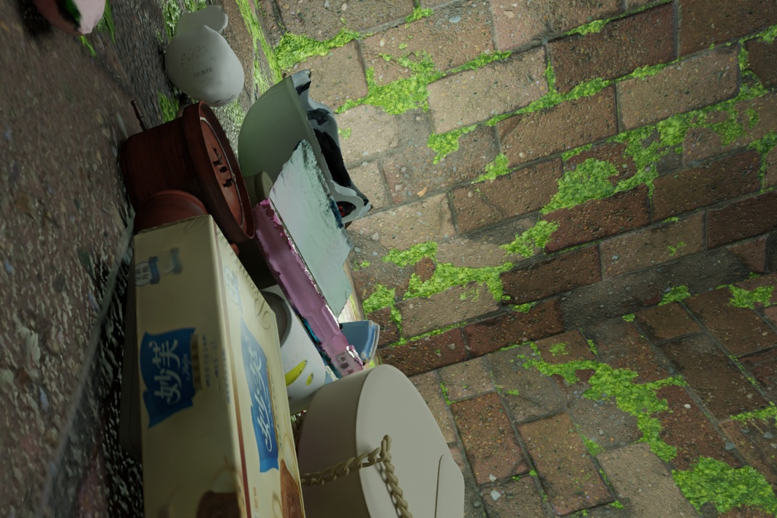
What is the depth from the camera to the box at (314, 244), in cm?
69.1
